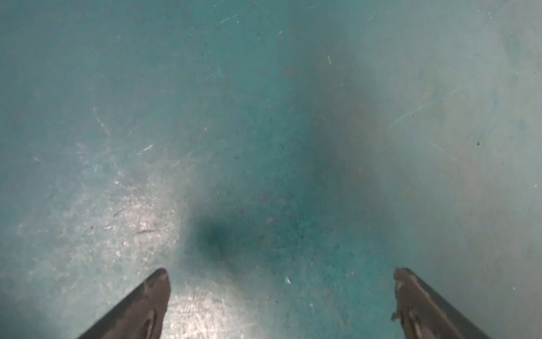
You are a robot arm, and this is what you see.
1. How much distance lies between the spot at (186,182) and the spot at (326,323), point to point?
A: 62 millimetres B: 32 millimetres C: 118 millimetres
C
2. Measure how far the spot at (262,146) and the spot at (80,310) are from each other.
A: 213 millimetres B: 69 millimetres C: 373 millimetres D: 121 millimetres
D
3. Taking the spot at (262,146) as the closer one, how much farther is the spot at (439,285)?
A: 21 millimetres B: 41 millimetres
A
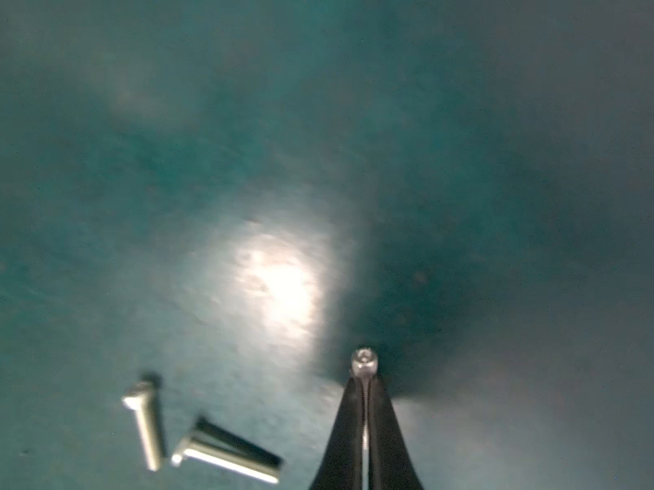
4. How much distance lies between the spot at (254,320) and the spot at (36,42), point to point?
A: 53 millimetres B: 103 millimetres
B
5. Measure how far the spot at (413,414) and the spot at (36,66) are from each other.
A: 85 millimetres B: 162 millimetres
B
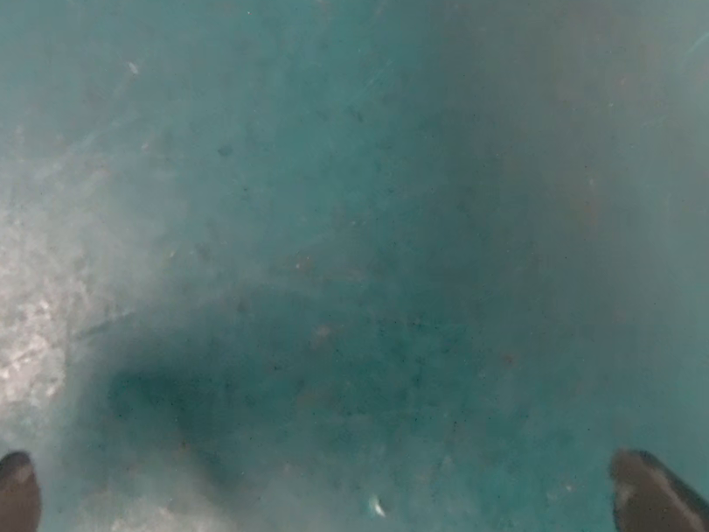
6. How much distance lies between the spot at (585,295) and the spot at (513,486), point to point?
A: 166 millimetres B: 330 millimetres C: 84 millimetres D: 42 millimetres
D
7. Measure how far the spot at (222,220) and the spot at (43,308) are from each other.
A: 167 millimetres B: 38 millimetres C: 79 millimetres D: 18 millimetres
B
